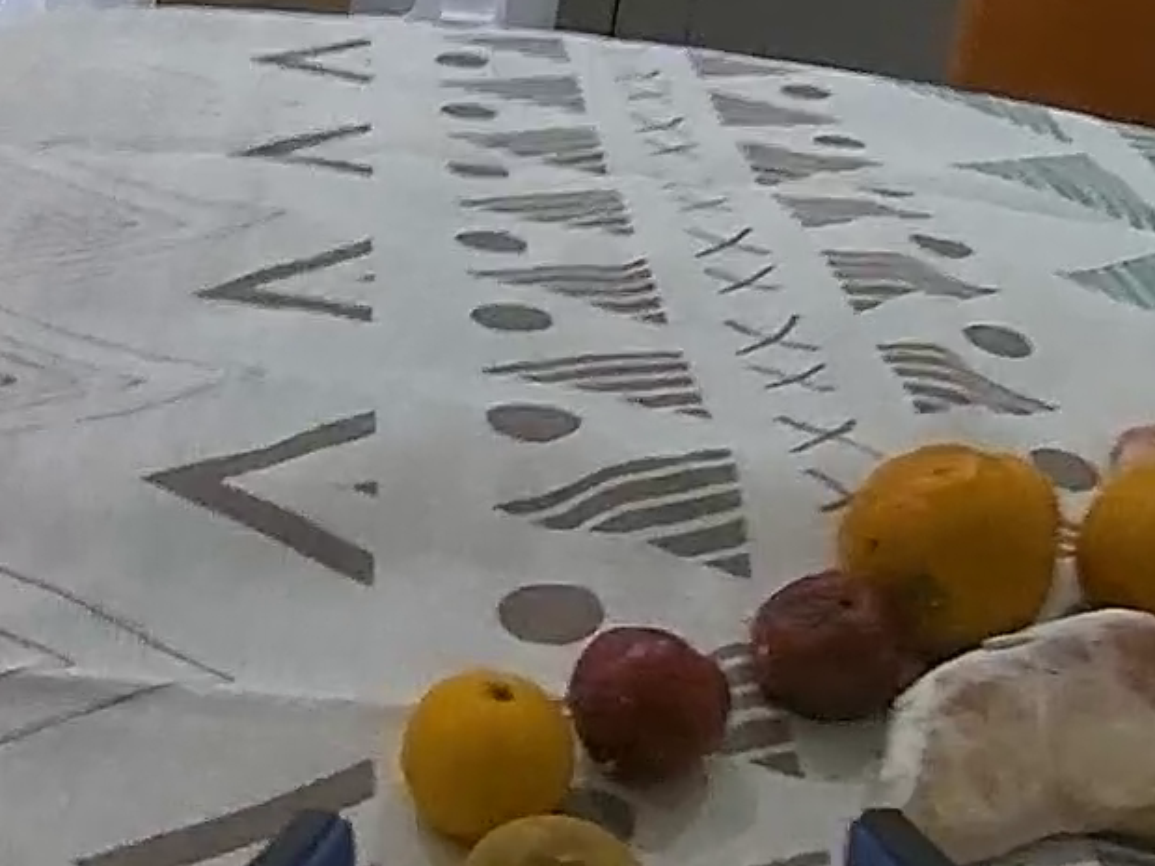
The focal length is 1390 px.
what depth is the brownish fruit at column 647, row 699 at
Roughly is fine. -> Roughly 0.21 m
Am I right that the brownish fruit at column 647, row 699 is wider than 0.01 m? -> Yep
